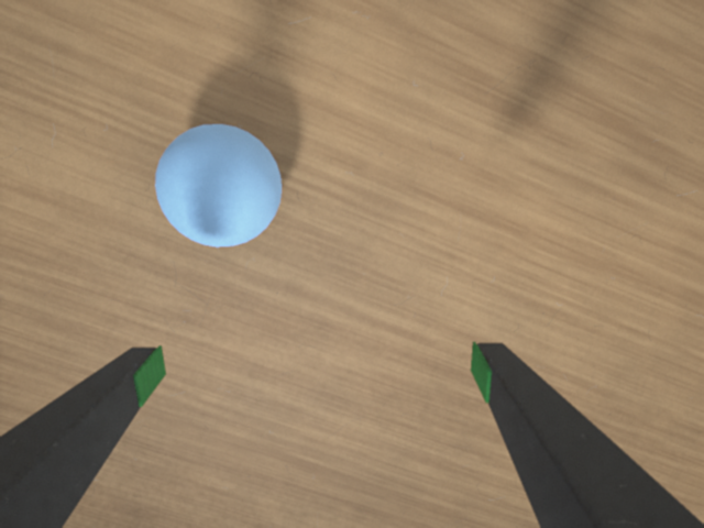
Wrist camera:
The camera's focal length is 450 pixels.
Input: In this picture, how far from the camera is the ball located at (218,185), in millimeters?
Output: 130 millimeters
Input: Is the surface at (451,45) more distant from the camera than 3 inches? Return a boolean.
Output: true
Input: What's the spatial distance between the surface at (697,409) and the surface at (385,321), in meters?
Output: 0.148 meters
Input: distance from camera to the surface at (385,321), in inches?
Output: 7.3 inches
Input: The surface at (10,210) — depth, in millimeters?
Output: 171 millimeters
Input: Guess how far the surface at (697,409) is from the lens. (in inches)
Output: 7.9 inches
